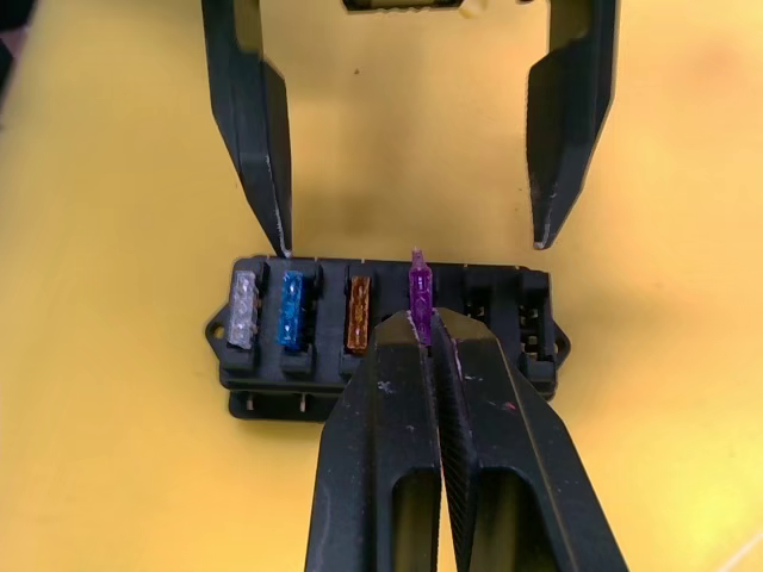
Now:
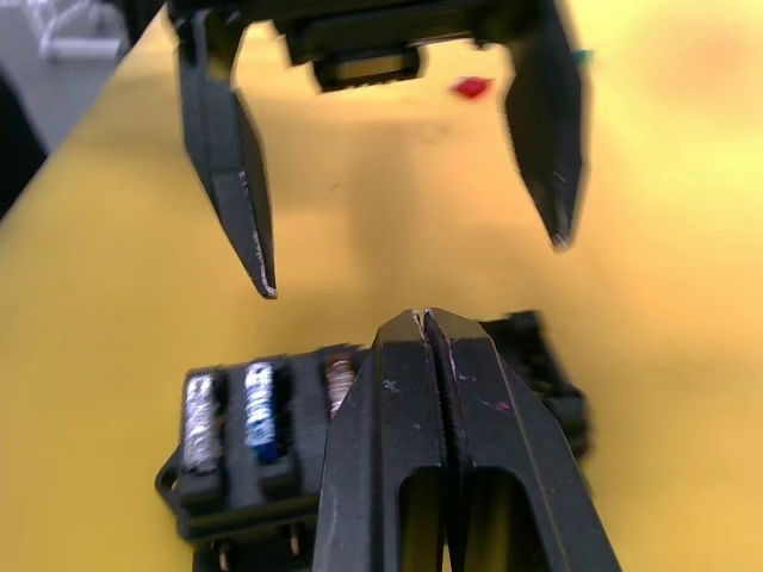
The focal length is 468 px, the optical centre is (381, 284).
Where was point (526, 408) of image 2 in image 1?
on the gripper
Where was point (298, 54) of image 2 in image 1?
out of view
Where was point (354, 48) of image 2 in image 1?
out of view
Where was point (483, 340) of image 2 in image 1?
on the gripper
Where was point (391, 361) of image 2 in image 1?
on the gripper
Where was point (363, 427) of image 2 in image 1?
on the gripper
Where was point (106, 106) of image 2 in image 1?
out of view
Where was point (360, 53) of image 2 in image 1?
out of view
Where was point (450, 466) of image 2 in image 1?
on the gripper
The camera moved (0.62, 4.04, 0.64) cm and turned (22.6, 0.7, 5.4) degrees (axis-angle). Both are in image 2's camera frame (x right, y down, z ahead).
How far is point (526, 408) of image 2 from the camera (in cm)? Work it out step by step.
Match in image 1: it moves with the camera, so can't triangulate
Estimated depth ≈ 6.5 cm
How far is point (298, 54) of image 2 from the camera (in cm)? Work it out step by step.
Match in image 1: out of view, so can't triangulate
Estimated depth ≈ 13.3 cm
